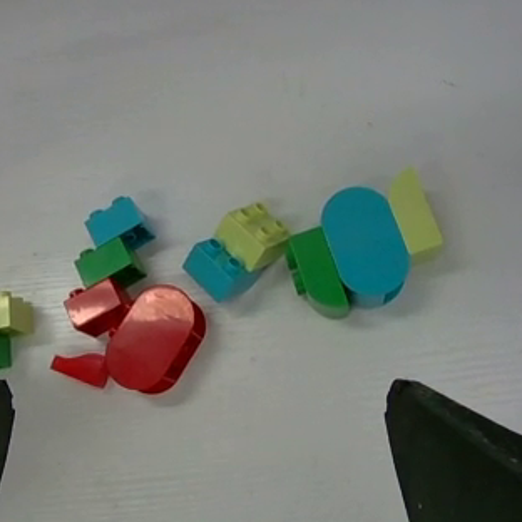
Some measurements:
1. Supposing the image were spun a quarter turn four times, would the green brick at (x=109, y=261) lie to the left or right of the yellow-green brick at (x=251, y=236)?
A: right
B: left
B
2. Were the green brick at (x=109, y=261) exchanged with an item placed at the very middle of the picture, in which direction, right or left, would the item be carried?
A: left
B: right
A
